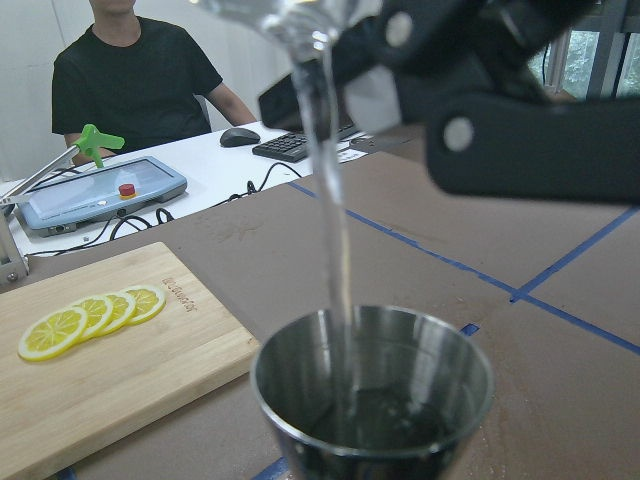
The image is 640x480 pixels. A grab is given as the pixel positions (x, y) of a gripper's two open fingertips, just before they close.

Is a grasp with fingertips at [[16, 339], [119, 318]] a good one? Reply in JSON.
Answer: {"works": false, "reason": "finger_hits_object"}

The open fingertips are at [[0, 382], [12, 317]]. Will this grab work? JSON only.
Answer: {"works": false, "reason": "misses"}

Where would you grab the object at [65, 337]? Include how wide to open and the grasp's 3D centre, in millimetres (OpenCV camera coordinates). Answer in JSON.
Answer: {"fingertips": [[63, 304], [88, 352]], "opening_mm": 87, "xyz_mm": [-217, 74, 410]}

